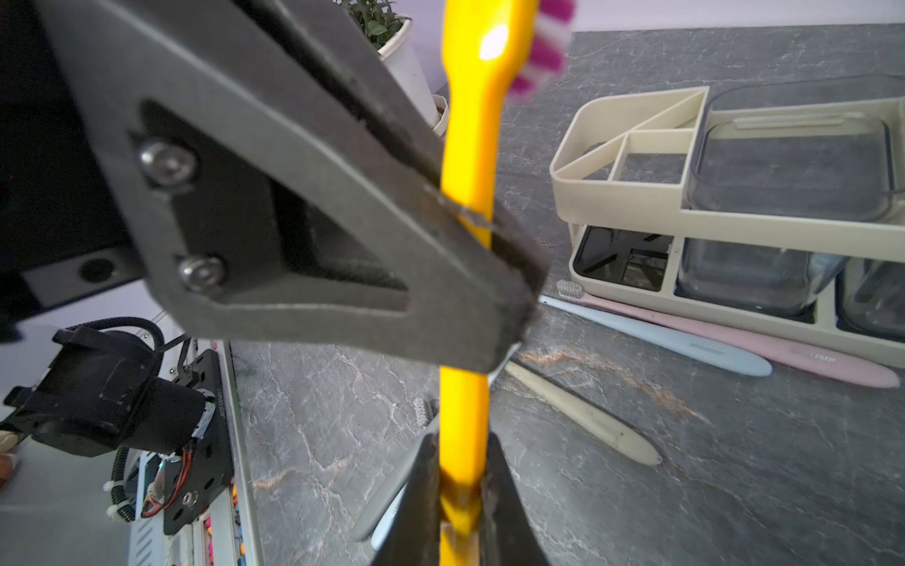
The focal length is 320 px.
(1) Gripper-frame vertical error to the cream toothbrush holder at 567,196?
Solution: up by 4.2 centimeters
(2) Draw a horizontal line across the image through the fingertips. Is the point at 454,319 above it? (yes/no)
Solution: yes
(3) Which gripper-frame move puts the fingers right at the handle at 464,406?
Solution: right by 0.2 centimeters / up by 3.4 centimeters / back by 1.3 centimeters
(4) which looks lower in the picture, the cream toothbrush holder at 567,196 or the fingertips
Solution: the fingertips
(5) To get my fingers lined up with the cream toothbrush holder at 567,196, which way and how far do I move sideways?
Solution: right by 6.7 centimeters
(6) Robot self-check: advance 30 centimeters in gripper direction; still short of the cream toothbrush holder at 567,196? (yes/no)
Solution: no
